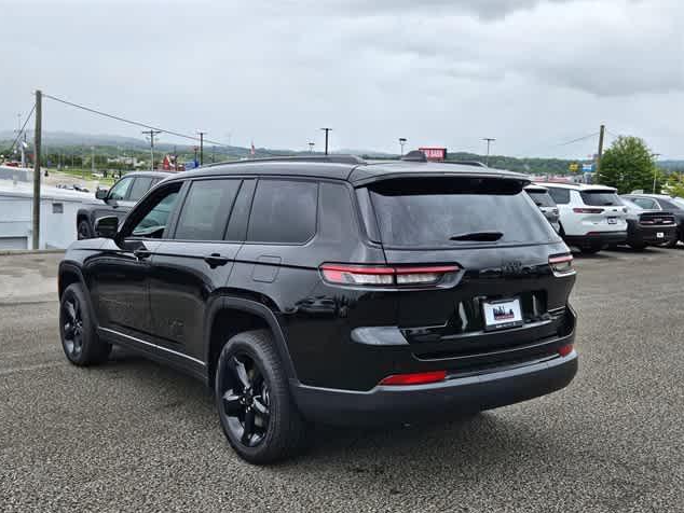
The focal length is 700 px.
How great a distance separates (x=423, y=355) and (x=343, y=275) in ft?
1.81

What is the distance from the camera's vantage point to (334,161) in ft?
13.4

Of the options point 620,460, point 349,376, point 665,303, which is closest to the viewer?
point 349,376

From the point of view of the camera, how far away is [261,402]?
12.9ft

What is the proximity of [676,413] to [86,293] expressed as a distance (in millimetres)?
4686

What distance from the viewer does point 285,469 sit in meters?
3.86

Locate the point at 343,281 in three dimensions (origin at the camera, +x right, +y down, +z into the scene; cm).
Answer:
(1, 12, 343)

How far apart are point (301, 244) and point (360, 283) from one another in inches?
20.3

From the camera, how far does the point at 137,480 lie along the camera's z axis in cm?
369

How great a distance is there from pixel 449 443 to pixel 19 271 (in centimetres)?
1125

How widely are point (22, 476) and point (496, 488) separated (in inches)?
99.1

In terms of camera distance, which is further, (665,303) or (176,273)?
(665,303)

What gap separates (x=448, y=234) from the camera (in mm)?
3642

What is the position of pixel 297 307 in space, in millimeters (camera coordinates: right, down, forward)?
(-230, 263, 3581)

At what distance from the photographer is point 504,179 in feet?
13.4

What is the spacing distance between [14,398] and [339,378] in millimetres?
2929

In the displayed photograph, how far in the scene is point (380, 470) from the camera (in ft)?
12.7

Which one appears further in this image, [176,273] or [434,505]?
[176,273]

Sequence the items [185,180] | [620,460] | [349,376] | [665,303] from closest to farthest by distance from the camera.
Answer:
1. [349,376]
2. [620,460]
3. [185,180]
4. [665,303]

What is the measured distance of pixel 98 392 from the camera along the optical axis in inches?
208

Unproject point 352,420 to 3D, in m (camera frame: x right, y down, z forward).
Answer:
(0.05, 0.82, 3.47)

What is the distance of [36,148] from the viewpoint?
24083mm

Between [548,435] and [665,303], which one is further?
[665,303]
